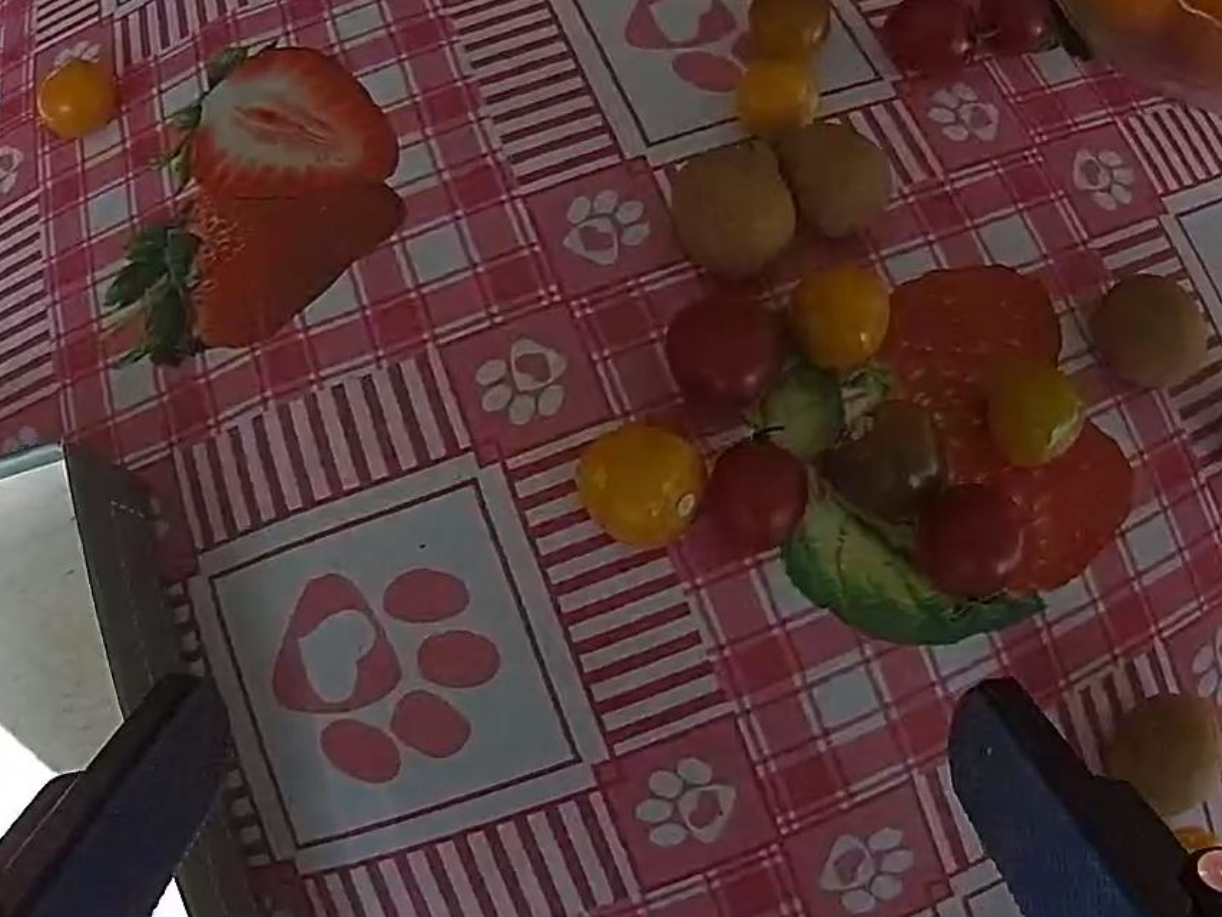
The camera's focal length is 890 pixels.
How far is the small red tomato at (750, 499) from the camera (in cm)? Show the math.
True size ≈ 2.0 cm
Opposite edges: (724, 533), (787, 452)
Size in pixels = sqrt((787 - 724)^2 + (533 - 452)^2) = 103 px
Distance from the camera = focal length * true size / size in pixels = 890 * 2.0 / 103 = 17.3 cm
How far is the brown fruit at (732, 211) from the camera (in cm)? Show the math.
True size ≈ 2.7 cm
Opposite edges: (711, 153), (755, 274)
Size in pixels = sqrt((755 - 711)^2 + (274 - 153)^2) = 129 px
Distance from the camera = focal length * true size / size in pixels = 890 * 2.7 / 129 = 18.6 cm
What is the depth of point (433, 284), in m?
0.20
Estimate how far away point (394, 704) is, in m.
0.17
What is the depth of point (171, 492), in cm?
18.7
